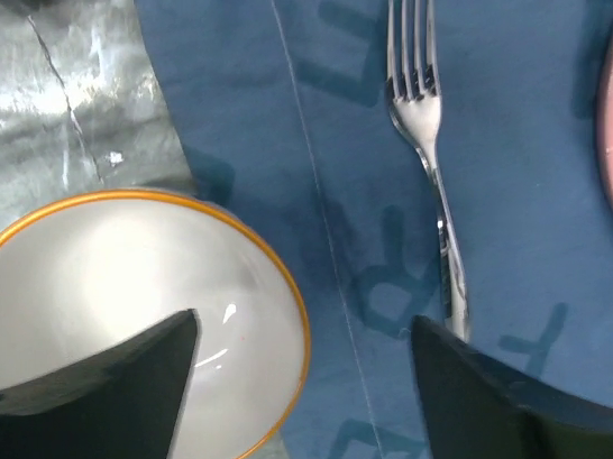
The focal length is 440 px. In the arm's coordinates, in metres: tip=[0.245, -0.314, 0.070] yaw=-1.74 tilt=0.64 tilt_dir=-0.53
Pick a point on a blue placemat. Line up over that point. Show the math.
Blue placemat: pixel (272, 83)
Spot straight below the gripper: (299, 318)
Error right in the image: about -0.001 m
Error up in the image: about 0.081 m
Image right, in the arm's axes = (cos(yaw), sin(yaw)) = (cos(-1.74), sin(-1.74)) = (-0.168, -0.986)
Image up, in the arm's axes = (-sin(yaw), cos(yaw)) = (0.986, -0.168)
Move = error right * image right + error up * image up = -0.001 * (-0.168, -0.986) + 0.081 * (0.986, -0.168) = (0.080, -0.013) m
Goal = tip + move = (0.245, -0.314) + (0.080, -0.013) = (0.325, -0.327) m
Distance to move = sqrt(0.080^2 + (-0.013)^2) = 0.081 m
Already lined up (within 0.02 m)? 0.081 >= 0.02, so no
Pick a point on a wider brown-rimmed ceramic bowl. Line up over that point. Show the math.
Wider brown-rimmed ceramic bowl: pixel (94, 266)
Spot straight below the gripper: (299, 318)
Error right in the image: about -0.073 m
Error up in the image: about 0.012 m
Image right, in the arm's axes = (cos(yaw), sin(yaw)) = (cos(-1.74), sin(-1.74)) = (-0.168, -0.986)
Image up, in the arm's axes = (-sin(yaw), cos(yaw)) = (0.986, -0.168)
Move = error right * image right + error up * image up = -0.073 * (-0.168, -0.986) + 0.012 * (0.986, -0.168) = (0.024, 0.070) m
Goal = tip + move = (0.245, -0.314) + (0.024, 0.070) = (0.269, -0.244) m
Distance to move = sqrt(0.024^2 + 0.070^2) = 0.074 m
Already lined up (within 0.02 m)? 0.074 >= 0.02, so no
